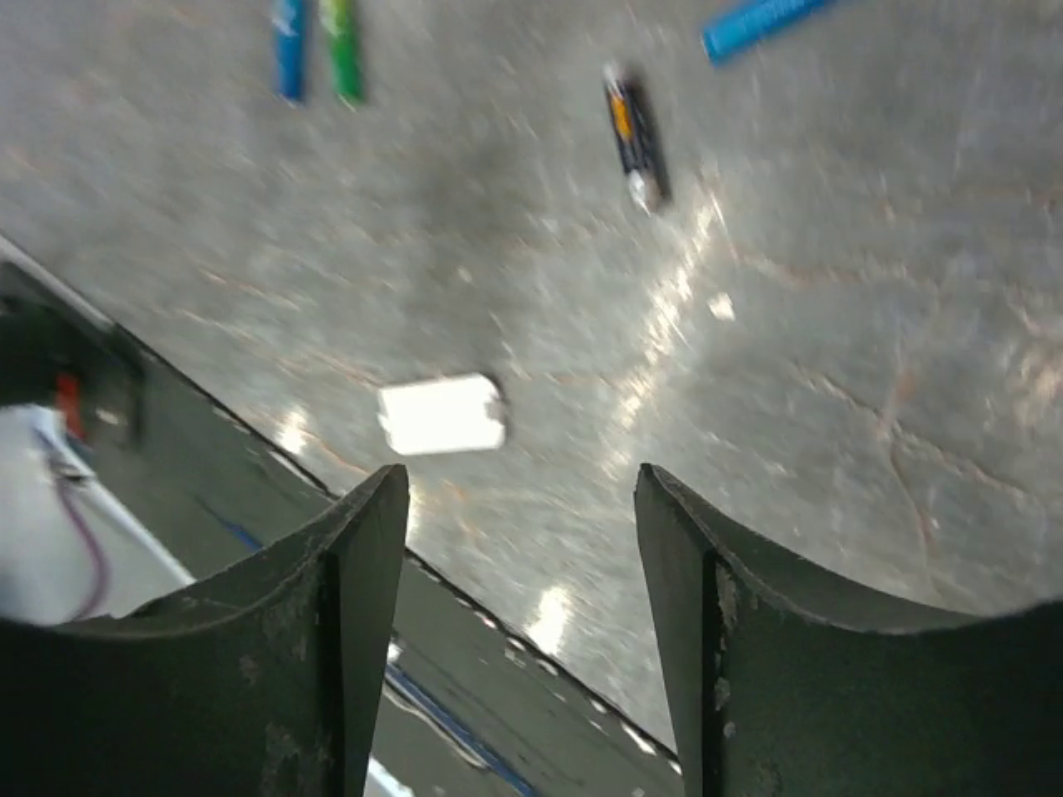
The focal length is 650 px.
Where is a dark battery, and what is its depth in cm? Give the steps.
Pixel: (633, 133)
Opposite edges: (618, 65), (651, 211)
Span in pixels = √((651 − 618)² + (211 − 65)²) = 150 px
True span ≈ 4.7 cm
Depth = focal length × true span ÷ span in pixels = 650 × 4.7 ÷ 150 = 20.4 cm
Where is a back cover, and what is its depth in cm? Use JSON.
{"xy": [439, 414], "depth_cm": 26.1}
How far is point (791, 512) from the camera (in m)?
0.19
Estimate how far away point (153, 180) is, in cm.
35.3
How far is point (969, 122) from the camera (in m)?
0.16
